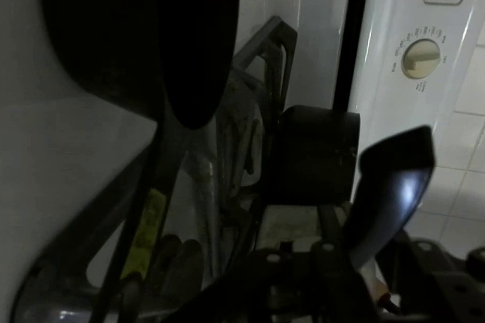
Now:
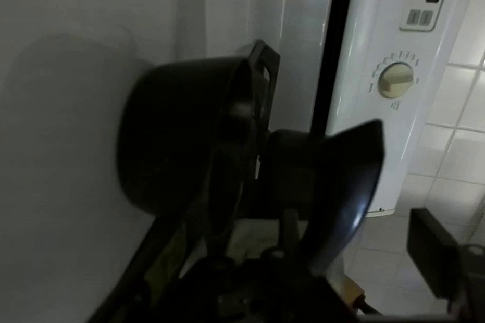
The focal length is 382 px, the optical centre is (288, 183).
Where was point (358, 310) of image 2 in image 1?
[383, 309]
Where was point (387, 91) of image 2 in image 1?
[412, 70]
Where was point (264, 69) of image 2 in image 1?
[282, 45]
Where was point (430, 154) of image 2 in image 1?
[460, 146]
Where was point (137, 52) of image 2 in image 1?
out of view
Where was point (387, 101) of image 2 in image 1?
[412, 81]
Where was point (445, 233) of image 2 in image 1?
on the gripper
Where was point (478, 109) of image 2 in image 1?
out of view
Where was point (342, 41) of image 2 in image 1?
[362, 18]
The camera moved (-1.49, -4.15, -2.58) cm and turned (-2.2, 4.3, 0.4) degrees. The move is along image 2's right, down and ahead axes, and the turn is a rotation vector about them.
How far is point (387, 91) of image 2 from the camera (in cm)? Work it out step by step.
In image 1: (412, 70)
Lens distortion: small
Without the rotation = (412, 70) rotated by (2.2, -4.3, -0.4) degrees = (381, 56)
Shift in y = 56 − 91 = -35 px
Pixels from centre = 56 − 183 = -127 px
Depth = (focal length × move down − pixels from centre × move ahead) / shift = (382 × (-4.15) − (-127) × (-2.58)) / (-35) = (-1585.3 − 327.66) / (-35) = -1912.96 / (-35) = 54.7 cm
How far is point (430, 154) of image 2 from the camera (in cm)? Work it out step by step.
In image 1: (460, 146)
Lens distortion: small
Without the rotation = (460, 146) rotated by (2.2, -4.3, -0.4) degrees = (427, 131)
Shift in y = 131 − 154 = -23 px
Pixels from centre = 131 − 183 = -52 px
Depth = (focal length × move down − pixels from centre × move ahead) / shift = (382 × (-4.15) − (-52) × (-2.58)) / (-23) = (-1585.3 − 134.16) / (-23) = -1719.46 / (-23) = 74.8 cm
